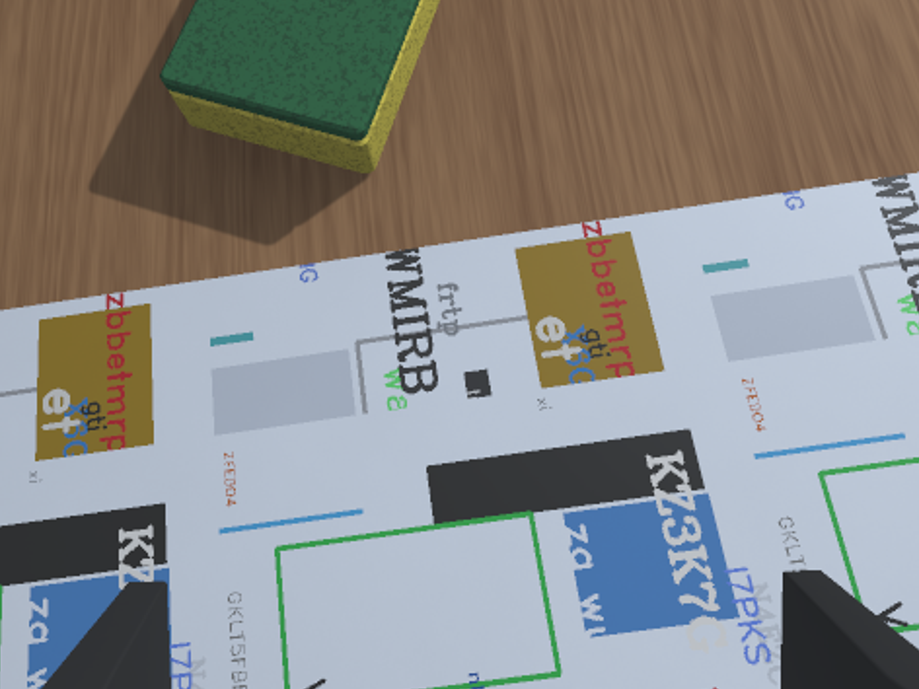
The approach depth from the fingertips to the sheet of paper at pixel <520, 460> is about 3.5 in.
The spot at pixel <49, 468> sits 5.6 in from the gripper's fingertips.
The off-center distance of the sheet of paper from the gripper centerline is 0.8 in right.
